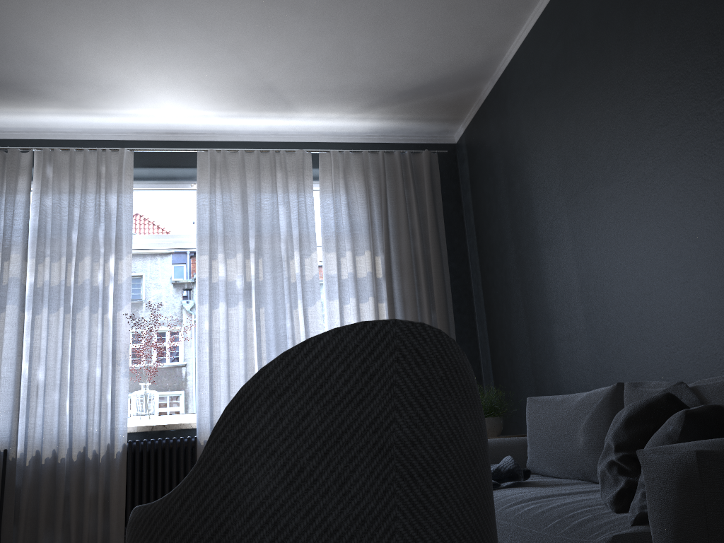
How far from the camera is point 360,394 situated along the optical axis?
858mm

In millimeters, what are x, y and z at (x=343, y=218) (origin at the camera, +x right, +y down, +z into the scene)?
(-134, -470, 4650)

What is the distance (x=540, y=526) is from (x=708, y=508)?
705mm

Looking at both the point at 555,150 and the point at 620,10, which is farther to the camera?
the point at 555,150

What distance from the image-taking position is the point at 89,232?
432 centimetres

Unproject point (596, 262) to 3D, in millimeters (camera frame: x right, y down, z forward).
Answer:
(1160, -93, 3103)

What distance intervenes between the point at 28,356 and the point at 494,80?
359cm

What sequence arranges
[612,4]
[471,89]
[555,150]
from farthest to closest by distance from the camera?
[471,89] → [555,150] → [612,4]

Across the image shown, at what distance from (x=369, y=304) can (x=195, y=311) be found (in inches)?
51.6

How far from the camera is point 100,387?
13.2 ft

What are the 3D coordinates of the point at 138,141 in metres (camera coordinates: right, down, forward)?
(-1.68, -1.05, 4.73)

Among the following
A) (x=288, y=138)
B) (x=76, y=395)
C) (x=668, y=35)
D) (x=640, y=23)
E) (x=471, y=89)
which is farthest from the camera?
(x=288, y=138)

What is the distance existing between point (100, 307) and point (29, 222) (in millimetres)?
765

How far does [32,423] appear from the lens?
3923 millimetres

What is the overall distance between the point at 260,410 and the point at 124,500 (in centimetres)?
359

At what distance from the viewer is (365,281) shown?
451cm

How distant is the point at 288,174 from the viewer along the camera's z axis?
4.68m

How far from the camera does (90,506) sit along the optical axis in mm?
3878

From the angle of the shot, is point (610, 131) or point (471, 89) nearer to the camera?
point (610, 131)

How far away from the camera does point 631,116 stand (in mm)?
2789

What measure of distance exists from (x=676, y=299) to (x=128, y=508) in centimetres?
337

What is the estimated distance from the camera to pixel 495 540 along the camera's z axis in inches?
40.7

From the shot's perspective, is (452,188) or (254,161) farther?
(452,188)
